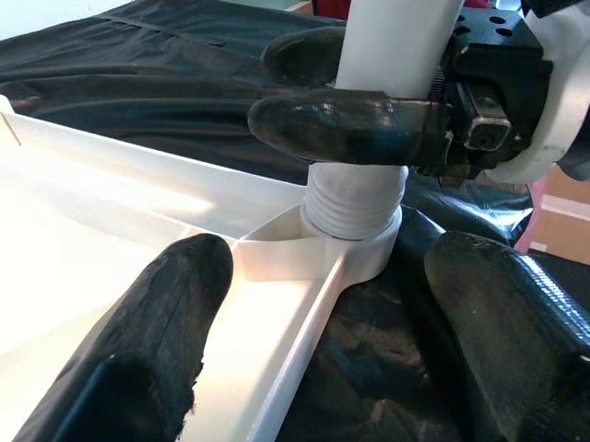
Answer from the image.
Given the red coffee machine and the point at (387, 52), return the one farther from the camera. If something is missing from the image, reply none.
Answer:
none
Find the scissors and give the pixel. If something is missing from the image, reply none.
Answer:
none
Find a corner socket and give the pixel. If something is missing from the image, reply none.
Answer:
(355, 250)
